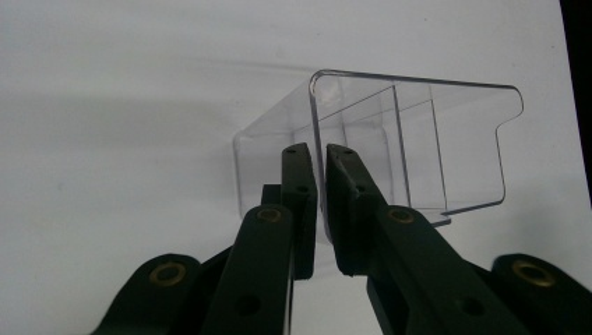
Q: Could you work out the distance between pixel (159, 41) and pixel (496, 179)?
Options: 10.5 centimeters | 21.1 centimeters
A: 21.1 centimeters
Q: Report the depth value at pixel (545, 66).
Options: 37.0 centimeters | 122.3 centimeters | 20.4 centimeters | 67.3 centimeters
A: 37.0 centimeters
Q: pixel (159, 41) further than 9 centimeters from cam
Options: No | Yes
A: Yes
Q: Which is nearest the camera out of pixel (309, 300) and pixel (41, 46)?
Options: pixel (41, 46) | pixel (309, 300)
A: pixel (41, 46)
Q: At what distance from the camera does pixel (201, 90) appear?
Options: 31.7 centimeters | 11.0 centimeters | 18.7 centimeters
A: 18.7 centimeters
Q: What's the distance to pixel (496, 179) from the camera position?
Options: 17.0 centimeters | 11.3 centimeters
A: 17.0 centimeters
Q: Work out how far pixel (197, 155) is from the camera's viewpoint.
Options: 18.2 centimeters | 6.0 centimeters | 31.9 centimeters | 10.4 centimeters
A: 18.2 centimeters
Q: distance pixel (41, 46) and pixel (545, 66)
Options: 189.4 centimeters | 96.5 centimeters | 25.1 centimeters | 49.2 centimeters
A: 49.2 centimeters
